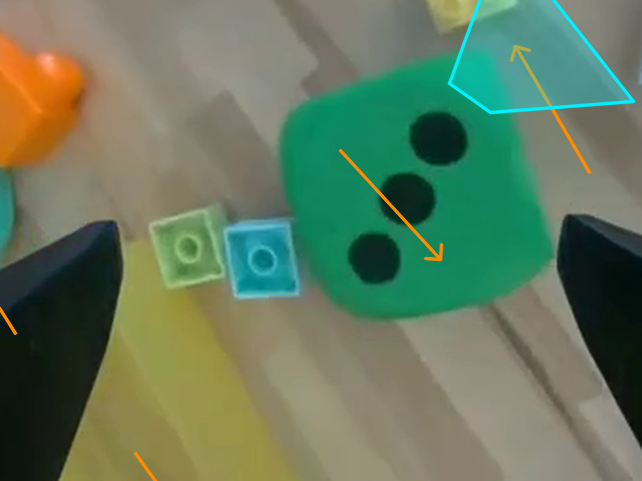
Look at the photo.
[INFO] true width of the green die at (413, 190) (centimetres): 8
